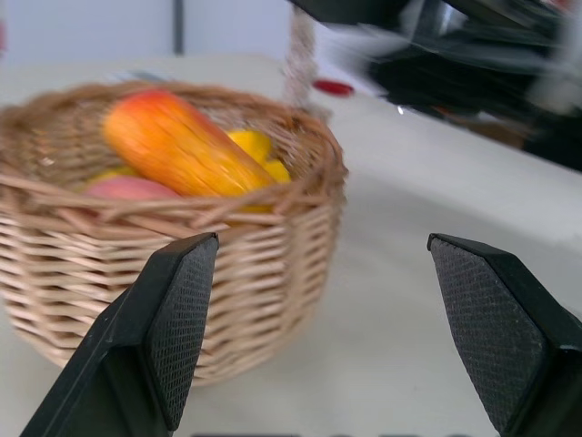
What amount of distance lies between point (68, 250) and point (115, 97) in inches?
6.17

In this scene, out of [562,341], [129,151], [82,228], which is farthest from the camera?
[129,151]

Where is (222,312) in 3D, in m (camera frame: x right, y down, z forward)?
(-0.031, 0.042, 0.162)

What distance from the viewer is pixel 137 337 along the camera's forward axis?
0.194 feet

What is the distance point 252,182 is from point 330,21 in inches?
3.30

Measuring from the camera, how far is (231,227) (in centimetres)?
14.2

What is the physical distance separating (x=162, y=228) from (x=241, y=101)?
0.172 meters

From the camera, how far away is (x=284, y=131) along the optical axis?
0.849ft

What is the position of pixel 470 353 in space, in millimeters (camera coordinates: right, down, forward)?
(42, 31, 83)

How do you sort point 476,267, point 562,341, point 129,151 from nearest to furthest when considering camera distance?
1. point 562,341
2. point 476,267
3. point 129,151

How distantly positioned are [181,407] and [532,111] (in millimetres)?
139

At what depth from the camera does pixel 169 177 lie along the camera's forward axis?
189 millimetres

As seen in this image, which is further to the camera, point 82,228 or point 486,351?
point 82,228

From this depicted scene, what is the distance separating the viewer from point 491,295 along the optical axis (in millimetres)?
73

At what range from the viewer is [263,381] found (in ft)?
0.633

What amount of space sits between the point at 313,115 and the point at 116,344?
22.0 centimetres

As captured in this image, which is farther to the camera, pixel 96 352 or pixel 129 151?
pixel 129 151

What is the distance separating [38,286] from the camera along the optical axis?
144 millimetres

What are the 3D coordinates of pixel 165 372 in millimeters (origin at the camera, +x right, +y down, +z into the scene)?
(-23, 28, 66)

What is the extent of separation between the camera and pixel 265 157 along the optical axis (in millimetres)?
254

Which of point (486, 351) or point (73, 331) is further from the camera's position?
point (73, 331)

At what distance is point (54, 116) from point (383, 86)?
205 millimetres

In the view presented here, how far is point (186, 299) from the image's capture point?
0.256 ft
